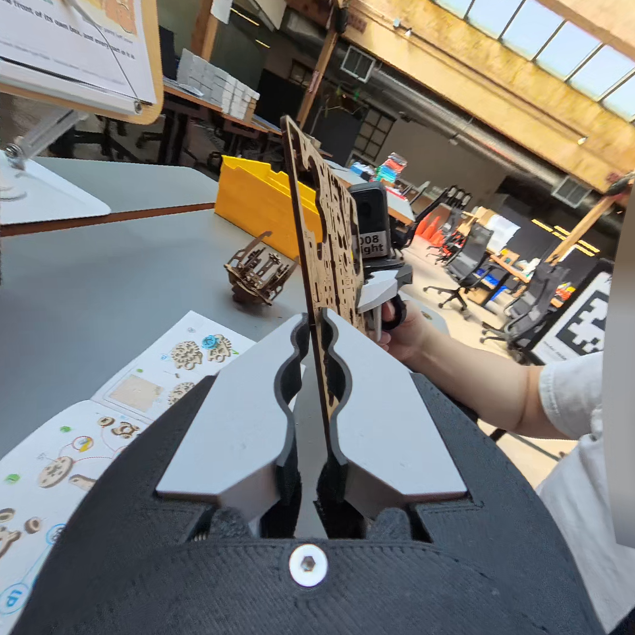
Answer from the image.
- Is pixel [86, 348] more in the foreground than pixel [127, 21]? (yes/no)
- yes
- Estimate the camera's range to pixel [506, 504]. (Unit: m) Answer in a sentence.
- The z-distance from the camera to pixel [506, 504] is 0.059 meters.
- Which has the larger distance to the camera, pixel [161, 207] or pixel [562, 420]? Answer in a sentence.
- When pixel [161, 207] and pixel [562, 420] are compared by camera distance, the farther is pixel [161, 207].
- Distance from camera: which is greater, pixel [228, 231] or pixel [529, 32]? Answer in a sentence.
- Of the two, pixel [228, 231] and pixel [529, 32], the farther is pixel [529, 32].
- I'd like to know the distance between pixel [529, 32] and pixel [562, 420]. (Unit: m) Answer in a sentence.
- Taking depth into account, pixel [529, 32] and pixel [562, 420] are 7.215 meters apart.
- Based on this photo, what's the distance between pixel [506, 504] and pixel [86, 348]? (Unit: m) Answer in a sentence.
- The actual distance between pixel [506, 504] and pixel [86, 348] is close to 0.294 meters.
